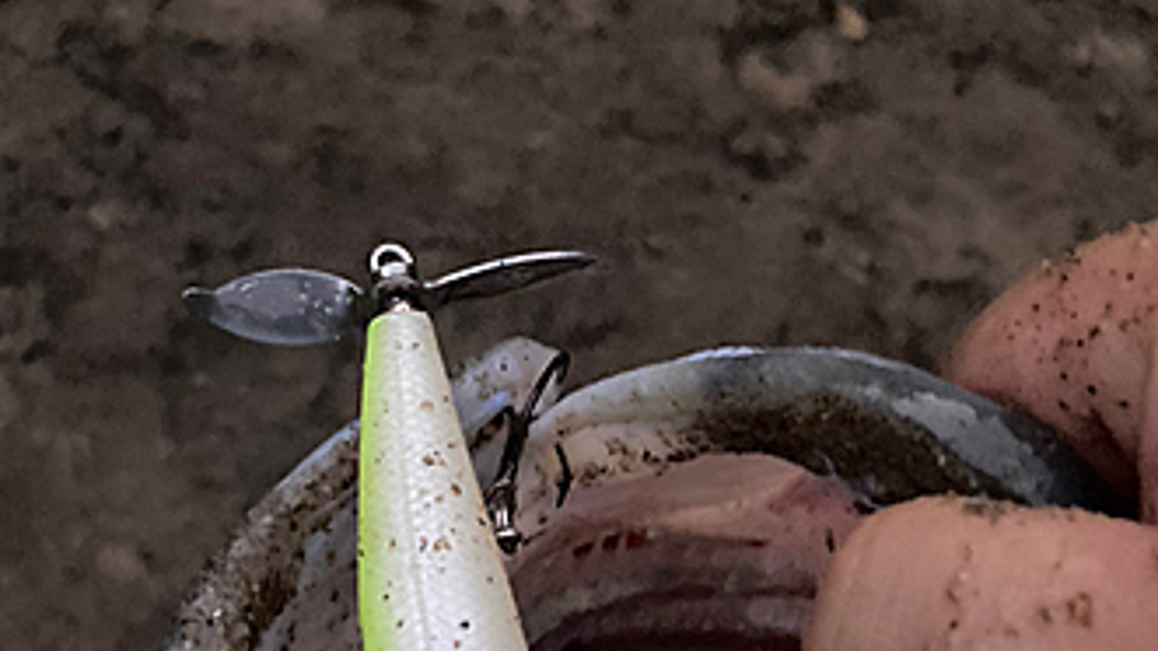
> How far off is the spot at pixel <711, 414> from the lure propeller blade near <281, 306>? Spell it out.
four centimetres
> What's the camera's distance to the lure propeller blade near <281, 306>? Spell it out.
eighteen centimetres
> Tell me the distance from the camera to the spot at pixel <851, 638>. Spell it out.
fifteen centimetres
> At what distance from the camera does the spot at pixel <711, 414> appear? Spell it out.
eighteen centimetres
> Range to the spot at pixel <788, 386>? Spell it out.
seventeen centimetres
> I'd like the distance from the camera to the spot at pixel <271, 547>. Spell it out.
seventeen centimetres
> What is the true 3D distance from the spot at pixel <851, 638> to the spot at pixel <271, 547>? Spell it out.
five centimetres
